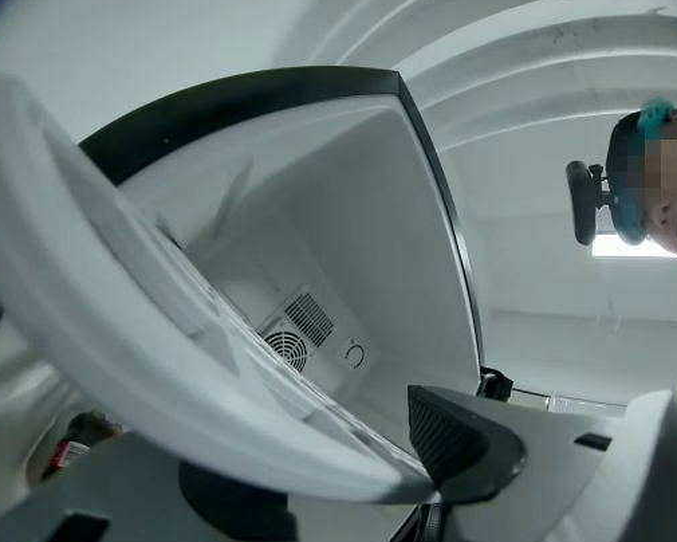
<question>Estimate, in the real 3D scene, the distance from pixel [329, 370] to pixel [314, 301]. I need it in centimeters.</question>
<answer>roughly 12.8 cm</answer>
<question>Tell me if pixel [188, 183] is farther away than pixel [335, 124]. Answer yes or no.</question>
<answer>no</answer>
<question>What depth would a depth sensor at the camera report for pixel [329, 370]? I need it in centimeters.</question>
<answer>roughly 32.6 cm</answer>
<question>How far away does pixel [189, 164] sit from the point where this was shot? I need it in centimeters.</question>
<answer>roughly 5.1 cm</answer>
<question>Depth to pixel [314, 301], please. I need it in centimeters.</question>
<answer>roughly 31.3 cm</answer>
